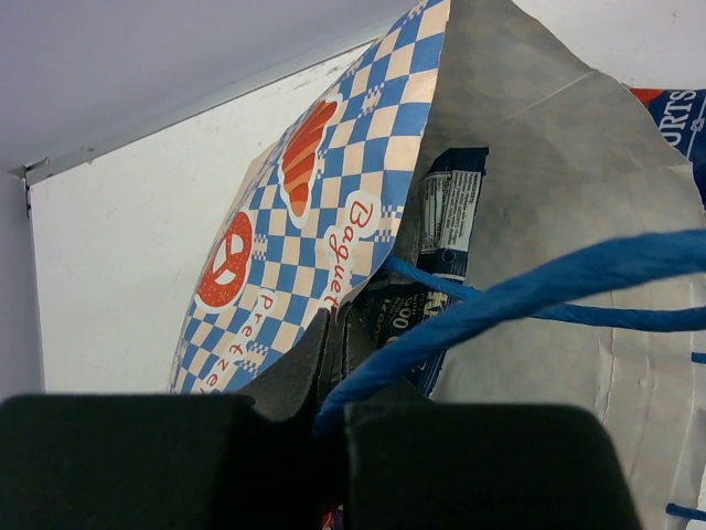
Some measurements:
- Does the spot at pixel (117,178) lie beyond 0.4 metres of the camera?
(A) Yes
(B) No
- A
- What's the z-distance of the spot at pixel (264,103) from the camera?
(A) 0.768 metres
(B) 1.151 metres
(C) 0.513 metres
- C
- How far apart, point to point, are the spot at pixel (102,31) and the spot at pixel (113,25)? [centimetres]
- 1.3 centimetres
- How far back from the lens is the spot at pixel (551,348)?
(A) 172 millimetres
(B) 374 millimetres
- B
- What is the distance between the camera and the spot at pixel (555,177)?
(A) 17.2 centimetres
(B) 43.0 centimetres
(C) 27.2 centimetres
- C
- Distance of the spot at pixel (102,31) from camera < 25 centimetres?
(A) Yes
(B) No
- B
